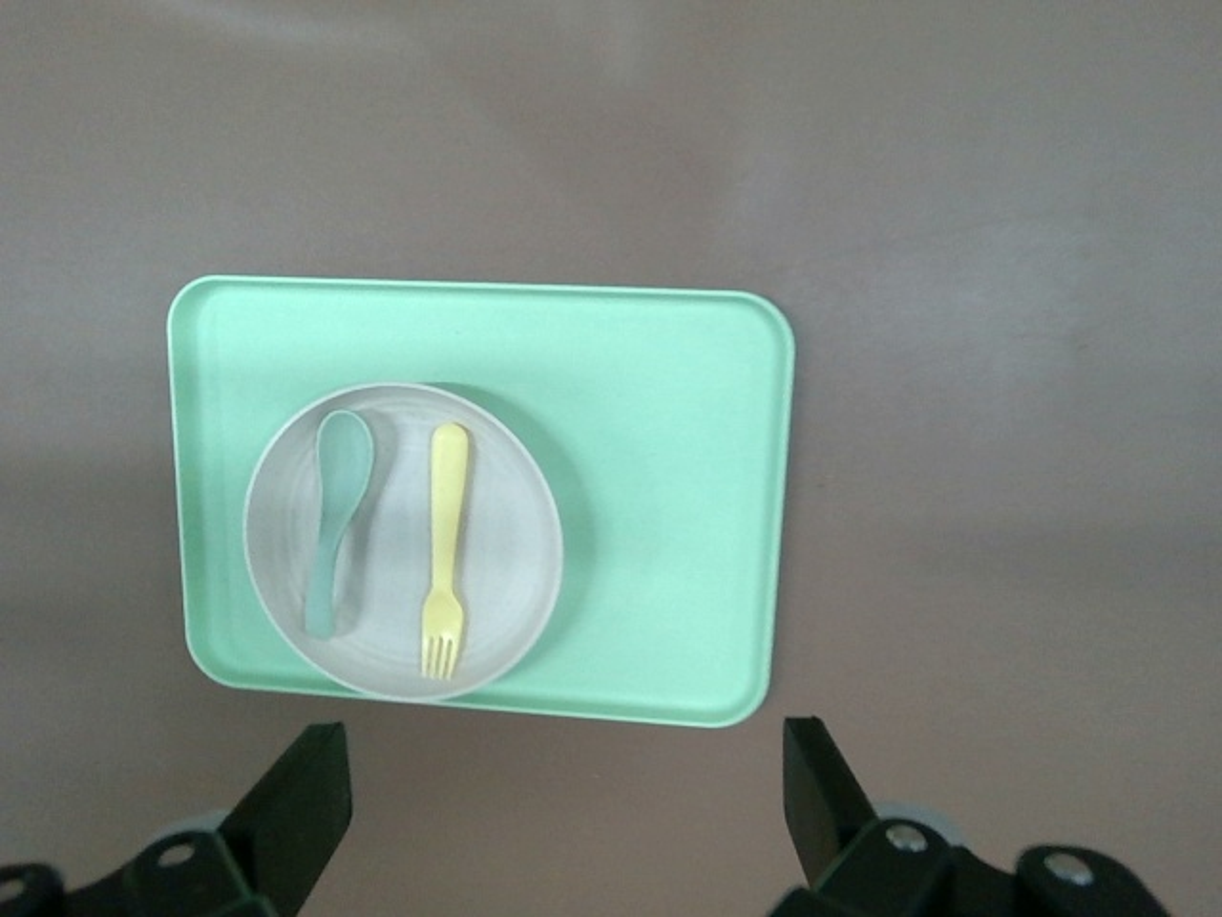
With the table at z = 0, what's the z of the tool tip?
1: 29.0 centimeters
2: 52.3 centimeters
1
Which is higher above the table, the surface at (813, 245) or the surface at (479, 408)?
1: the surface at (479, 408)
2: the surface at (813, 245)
1
